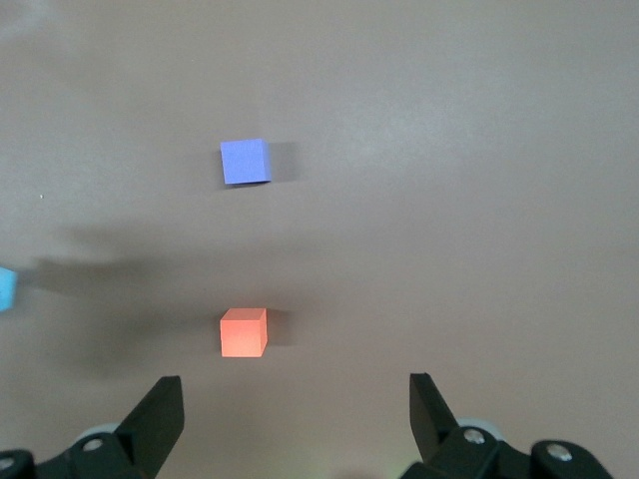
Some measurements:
Prompt: distance from camera to the spot at pixel 487,292? A rough figure will do. Tell me briefly.
Response: The z-distance from the camera to the spot at pixel 487,292 is 64cm.

Prompt: From where this photo was taken, how far away is the spot at pixel 332,225? A rough figure will do. Tell me briefly.
Response: The estimated depth of the spot at pixel 332,225 from the camera is 62cm.

Prompt: What's the depth of the spot at pixel 408,246 in this frame? A rough figure will do. Tell me briefly.
Response: The range from the camera to the spot at pixel 408,246 is 63cm.

Prompt: Range to the spot at pixel 392,256? A rough figure will do. Tell me briefly.
Response: The distance between the lens and the spot at pixel 392,256 is 63cm.

